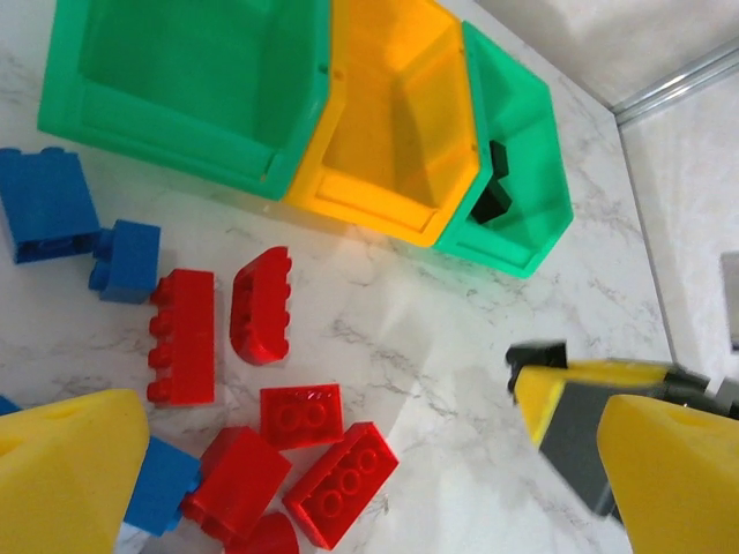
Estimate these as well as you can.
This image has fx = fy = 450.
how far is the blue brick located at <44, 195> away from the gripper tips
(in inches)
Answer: Approximately 7.0 in
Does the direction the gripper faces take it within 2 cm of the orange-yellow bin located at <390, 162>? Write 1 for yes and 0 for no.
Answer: 0
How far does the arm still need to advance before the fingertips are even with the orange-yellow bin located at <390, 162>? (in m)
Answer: Approximately 0.300 m
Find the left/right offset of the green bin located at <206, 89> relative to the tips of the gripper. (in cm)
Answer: 10.9 cm to the left
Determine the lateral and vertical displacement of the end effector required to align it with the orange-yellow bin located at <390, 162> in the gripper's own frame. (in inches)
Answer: 0.5 in to the right / 1.2 in down
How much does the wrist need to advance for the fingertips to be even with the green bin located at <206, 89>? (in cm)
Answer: Approximately 23.8 cm
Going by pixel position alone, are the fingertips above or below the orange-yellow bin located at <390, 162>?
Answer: Below
